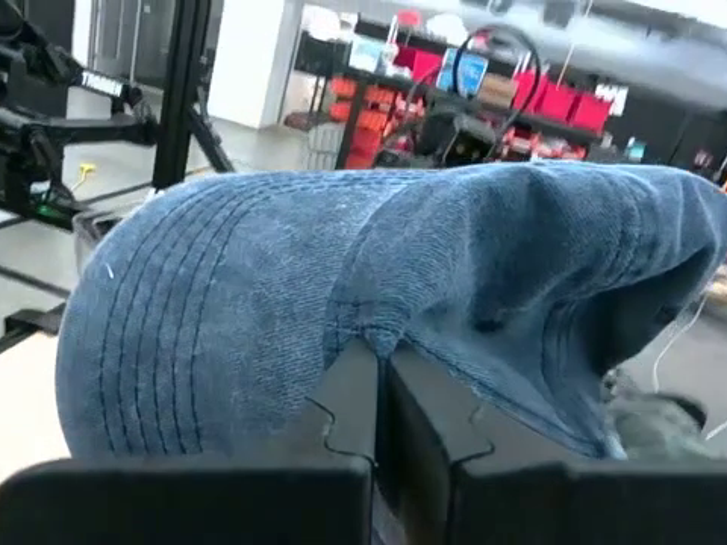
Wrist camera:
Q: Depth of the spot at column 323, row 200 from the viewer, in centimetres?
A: That's 12.1 cm.
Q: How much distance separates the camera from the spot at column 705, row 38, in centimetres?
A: I'd say 424.8 cm.
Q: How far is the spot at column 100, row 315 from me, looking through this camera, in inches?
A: Estimated at 4.3 in.
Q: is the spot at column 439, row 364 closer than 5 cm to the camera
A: No
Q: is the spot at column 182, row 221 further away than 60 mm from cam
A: Yes
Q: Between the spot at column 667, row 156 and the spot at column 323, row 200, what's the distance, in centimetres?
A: It's about 482.0 cm.
